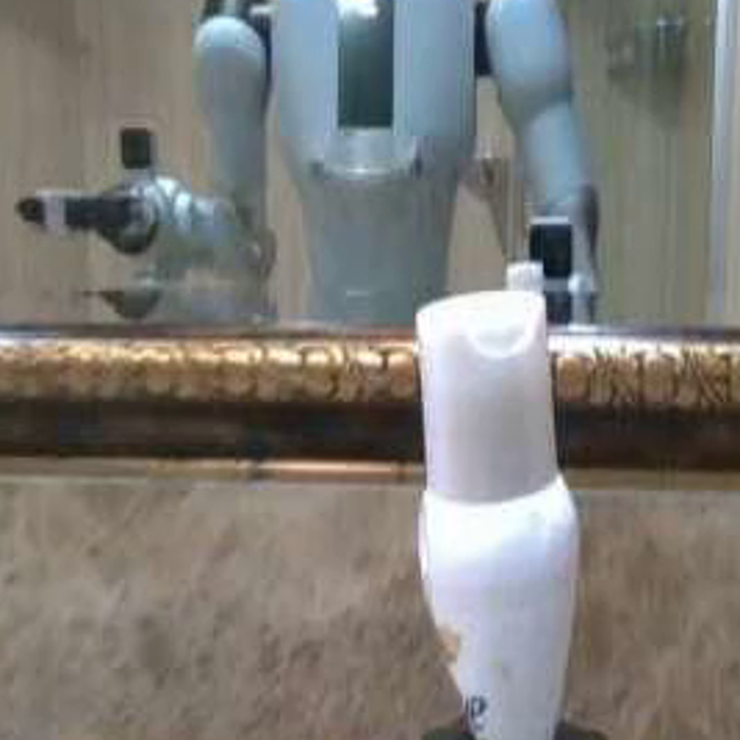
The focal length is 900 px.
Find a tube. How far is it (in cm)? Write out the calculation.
Position in the image: (494, 536)
Endpoints: (422, 566), (577, 564)
Apparent span = √((577 − 422)² + (566 − 564)²) = 155 px
Physical span ≈ 3.4 cm
Depth = focal length × physical span / apparent span = 900 × 3.4 / 155 = 19.7 cm
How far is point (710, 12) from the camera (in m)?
2.481
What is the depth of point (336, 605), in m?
0.449
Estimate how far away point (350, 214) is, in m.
1.161
